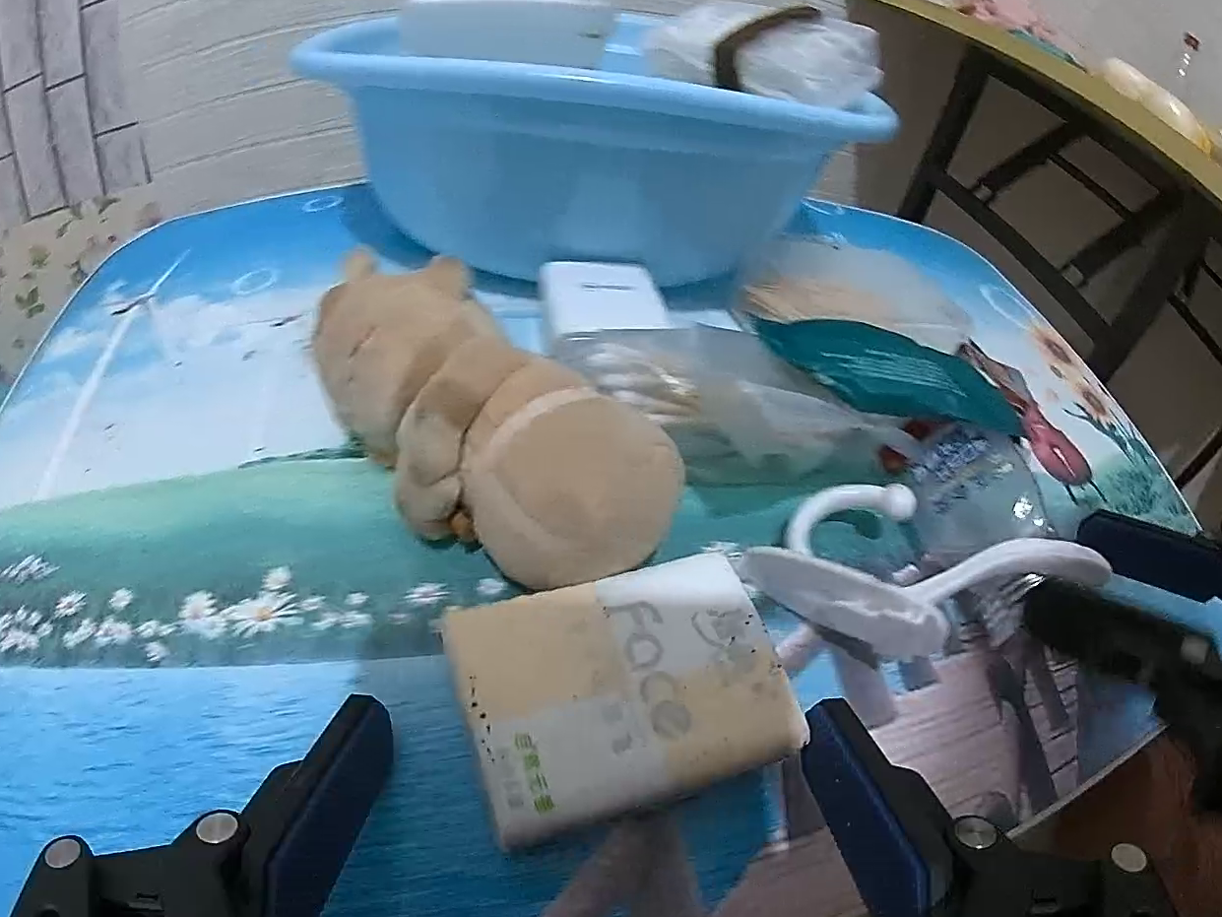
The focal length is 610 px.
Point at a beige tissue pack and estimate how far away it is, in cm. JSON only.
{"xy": [620, 700], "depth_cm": 10.5}
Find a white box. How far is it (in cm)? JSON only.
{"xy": [598, 294], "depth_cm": 17.7}
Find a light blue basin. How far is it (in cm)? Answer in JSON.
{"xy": [581, 149], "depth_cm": 15.1}
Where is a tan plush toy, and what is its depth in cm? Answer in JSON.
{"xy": [492, 430], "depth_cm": 11.7}
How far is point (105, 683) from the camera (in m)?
0.11
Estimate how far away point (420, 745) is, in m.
0.12
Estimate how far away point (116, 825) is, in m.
0.09
